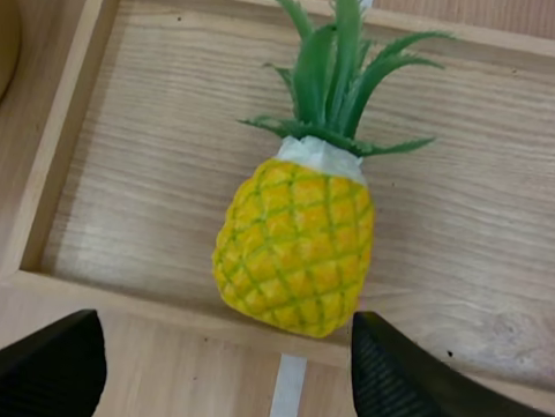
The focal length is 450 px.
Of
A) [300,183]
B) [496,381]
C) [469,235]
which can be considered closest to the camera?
[300,183]

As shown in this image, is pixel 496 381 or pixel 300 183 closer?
pixel 300 183

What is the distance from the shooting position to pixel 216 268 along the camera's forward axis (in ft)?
0.540

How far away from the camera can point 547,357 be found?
192 millimetres

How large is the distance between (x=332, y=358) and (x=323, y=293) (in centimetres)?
5.3

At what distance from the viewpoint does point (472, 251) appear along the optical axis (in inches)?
7.91

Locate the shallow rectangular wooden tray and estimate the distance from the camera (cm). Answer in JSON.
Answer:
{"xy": [55, 157], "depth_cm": 20.3}

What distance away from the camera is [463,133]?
21.0 cm

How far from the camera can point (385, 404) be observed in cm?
8.7

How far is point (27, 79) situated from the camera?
0.768 feet

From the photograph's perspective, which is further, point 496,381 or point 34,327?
point 34,327

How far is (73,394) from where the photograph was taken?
0.098 metres

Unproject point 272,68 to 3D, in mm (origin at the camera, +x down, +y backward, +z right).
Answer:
(-68, -219, -2)

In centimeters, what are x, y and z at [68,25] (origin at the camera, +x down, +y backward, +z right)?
(-9.8, -23.9, -11.2)

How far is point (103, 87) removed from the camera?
222mm

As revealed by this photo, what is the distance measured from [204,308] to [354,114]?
4.17 inches

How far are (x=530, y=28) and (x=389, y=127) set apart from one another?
0.094 meters

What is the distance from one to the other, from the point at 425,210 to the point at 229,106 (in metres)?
0.105
